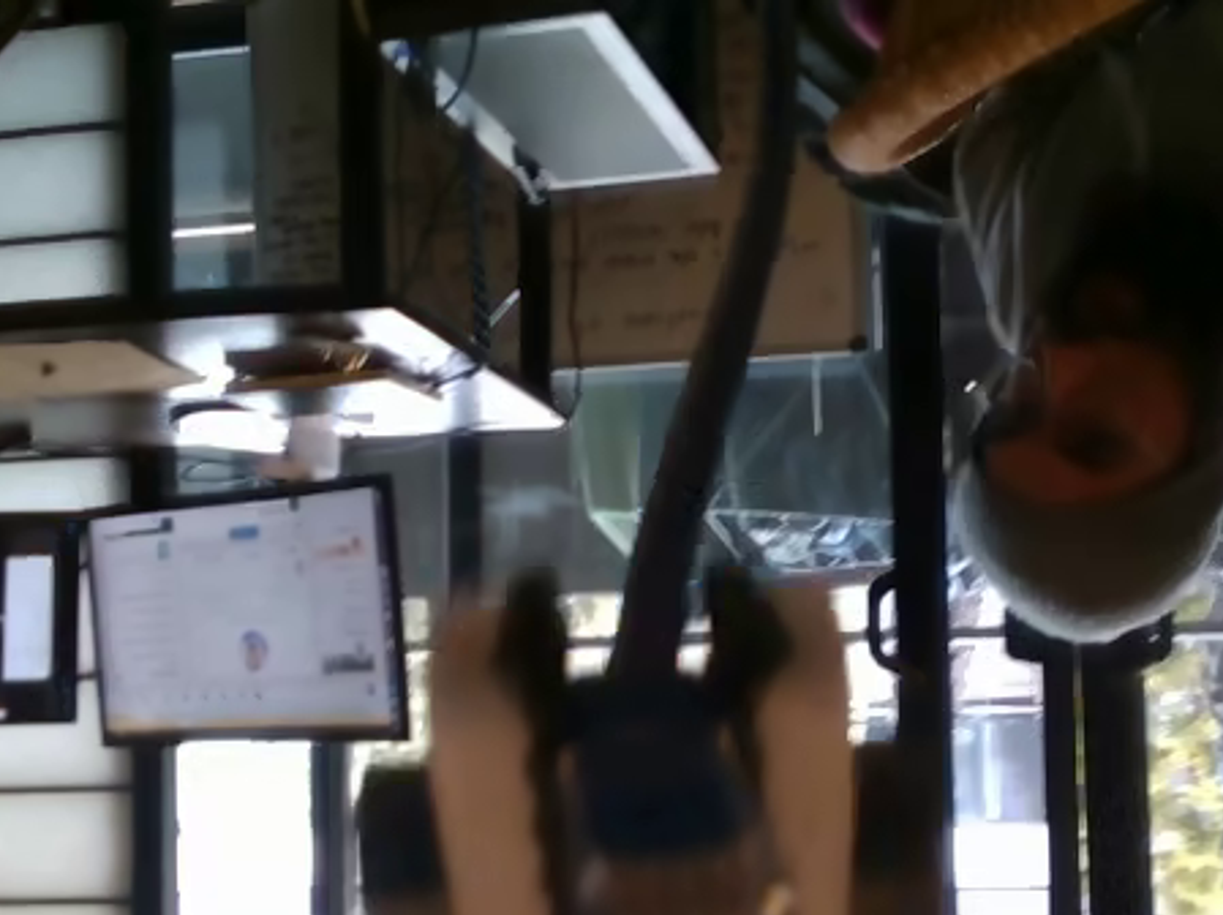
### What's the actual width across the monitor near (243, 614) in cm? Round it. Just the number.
31

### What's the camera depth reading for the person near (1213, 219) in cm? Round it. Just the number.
119

